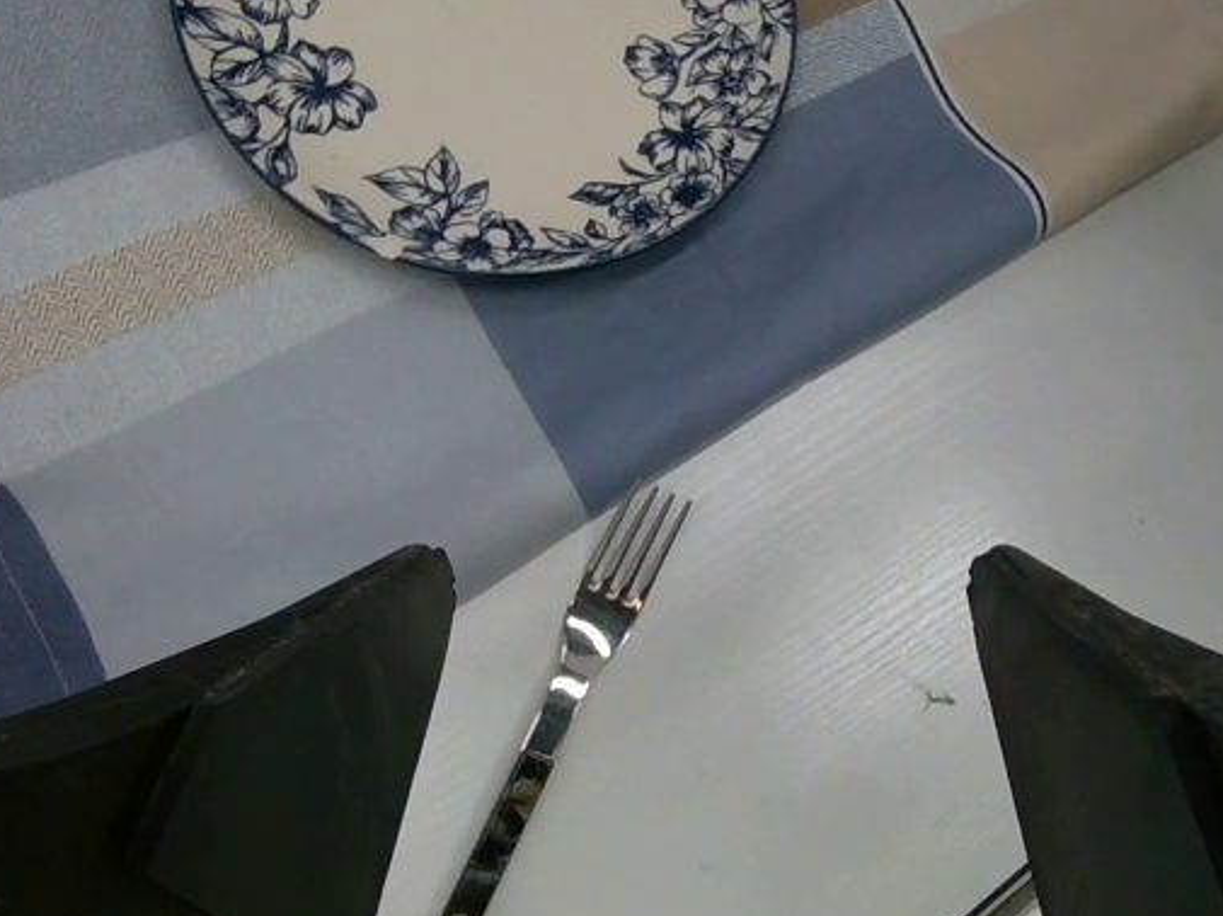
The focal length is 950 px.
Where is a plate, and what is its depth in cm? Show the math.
Location: (490, 66)
Edges: (190, 67), (790, 67)
Size in the image = 790 − 190 = 600 px
True size ≈ 20.6 cm
Depth = focal length × true size ÷ size in the image = 950 × 20.6 ÷ 600 = 32.6 cm
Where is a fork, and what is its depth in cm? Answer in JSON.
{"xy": [635, 541], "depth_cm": 34.2}
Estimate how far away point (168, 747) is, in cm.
7.8
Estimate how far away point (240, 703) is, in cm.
8.9
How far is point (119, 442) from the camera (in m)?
0.30
